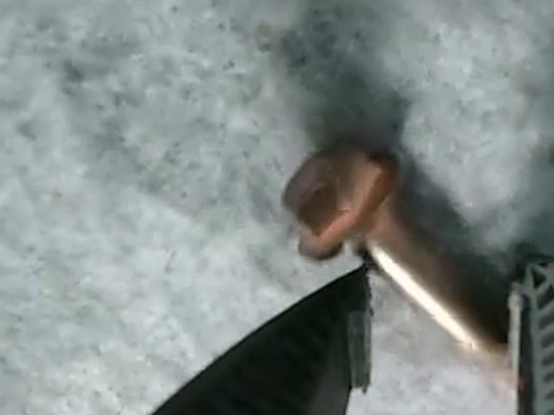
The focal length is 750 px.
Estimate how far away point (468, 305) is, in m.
0.13
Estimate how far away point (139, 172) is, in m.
0.13
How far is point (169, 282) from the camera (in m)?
0.14
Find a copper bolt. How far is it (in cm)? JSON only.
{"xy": [342, 199], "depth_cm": 11.3}
